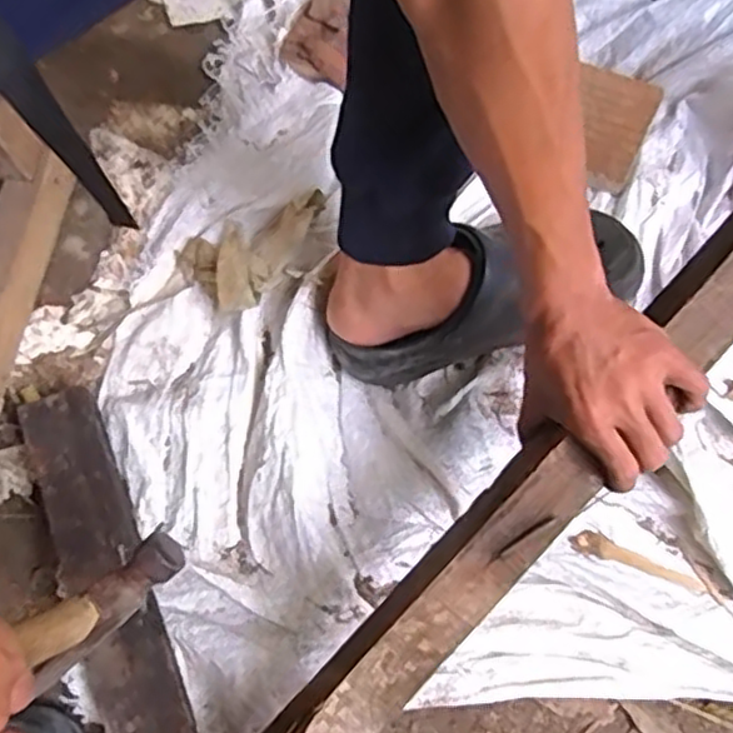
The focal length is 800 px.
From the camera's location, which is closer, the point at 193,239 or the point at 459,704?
the point at 459,704

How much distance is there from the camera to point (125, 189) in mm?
795

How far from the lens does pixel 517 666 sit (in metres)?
0.636

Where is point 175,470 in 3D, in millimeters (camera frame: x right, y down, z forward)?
(-166, 91, 701)

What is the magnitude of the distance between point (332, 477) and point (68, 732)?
0.285 metres

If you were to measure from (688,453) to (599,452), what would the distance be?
0.192 metres

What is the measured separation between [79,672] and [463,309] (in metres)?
0.427

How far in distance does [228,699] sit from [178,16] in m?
0.688

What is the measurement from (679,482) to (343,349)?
302mm

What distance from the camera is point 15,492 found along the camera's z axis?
28.25 inches

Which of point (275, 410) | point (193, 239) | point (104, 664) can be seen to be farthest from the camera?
point (193, 239)

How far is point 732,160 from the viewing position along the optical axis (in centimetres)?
75.4

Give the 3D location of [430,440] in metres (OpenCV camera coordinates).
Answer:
(0.056, 0.065, 0.693)

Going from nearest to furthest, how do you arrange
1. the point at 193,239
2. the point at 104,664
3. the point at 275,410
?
1. the point at 104,664
2. the point at 275,410
3. the point at 193,239

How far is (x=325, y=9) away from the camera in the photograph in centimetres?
83.1

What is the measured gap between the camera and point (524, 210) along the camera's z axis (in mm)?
446

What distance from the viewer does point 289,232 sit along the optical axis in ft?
2.445

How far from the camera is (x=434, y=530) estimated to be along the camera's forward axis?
26.72 inches

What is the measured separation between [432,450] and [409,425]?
0.032 meters

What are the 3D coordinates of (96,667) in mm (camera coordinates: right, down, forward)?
(-205, 229, 612)

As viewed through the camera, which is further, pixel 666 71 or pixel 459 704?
pixel 666 71

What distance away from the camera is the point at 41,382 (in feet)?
2.433

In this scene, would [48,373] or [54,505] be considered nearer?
[54,505]
